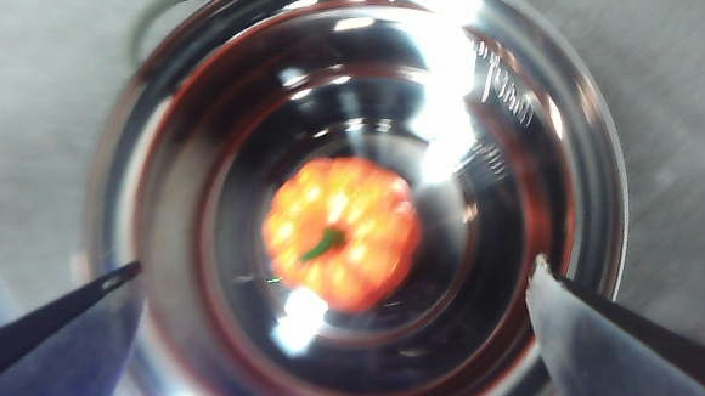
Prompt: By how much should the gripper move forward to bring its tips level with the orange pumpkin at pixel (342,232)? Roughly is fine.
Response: Approx. 0.12 m

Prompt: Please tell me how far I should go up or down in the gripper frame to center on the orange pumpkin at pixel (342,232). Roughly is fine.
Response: 0.05 m down

